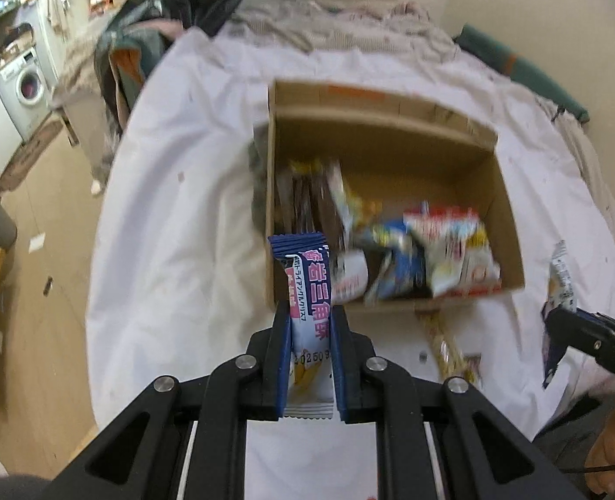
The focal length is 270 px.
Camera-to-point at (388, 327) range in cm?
28.3

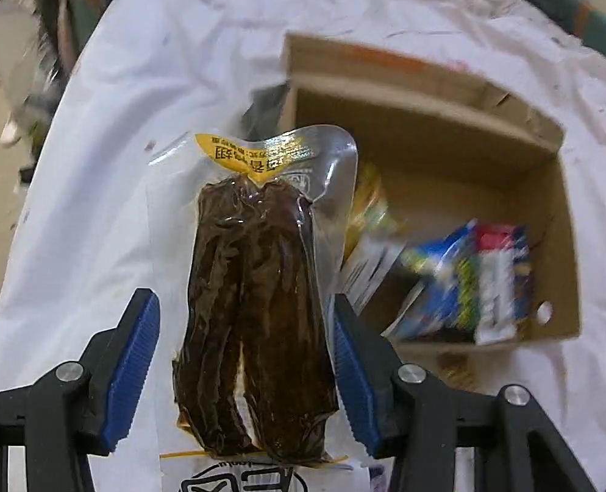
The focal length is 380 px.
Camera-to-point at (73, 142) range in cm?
32.4

